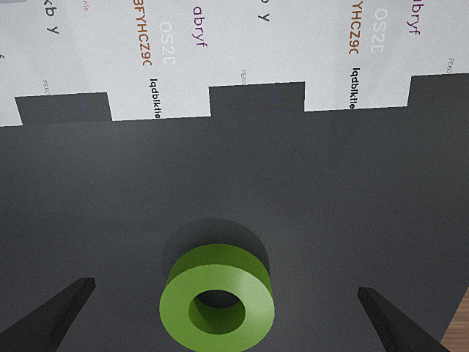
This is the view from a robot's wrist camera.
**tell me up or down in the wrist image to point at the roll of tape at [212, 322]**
Down.

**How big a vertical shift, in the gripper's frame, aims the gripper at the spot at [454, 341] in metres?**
Down: 0.086 metres.

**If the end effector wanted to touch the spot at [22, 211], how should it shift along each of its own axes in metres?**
Left: 0.117 metres / up: 0.008 metres / forward: 0.047 metres.

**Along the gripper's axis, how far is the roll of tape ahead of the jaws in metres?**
About 0.032 metres.

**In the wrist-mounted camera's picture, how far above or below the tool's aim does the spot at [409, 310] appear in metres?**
Down: 0.059 metres.

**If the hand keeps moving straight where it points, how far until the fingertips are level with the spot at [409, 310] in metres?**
About 0.042 metres.

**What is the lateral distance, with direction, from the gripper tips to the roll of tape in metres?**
Left: 0.011 metres.

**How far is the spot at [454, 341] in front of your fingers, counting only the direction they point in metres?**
About 0.041 metres.

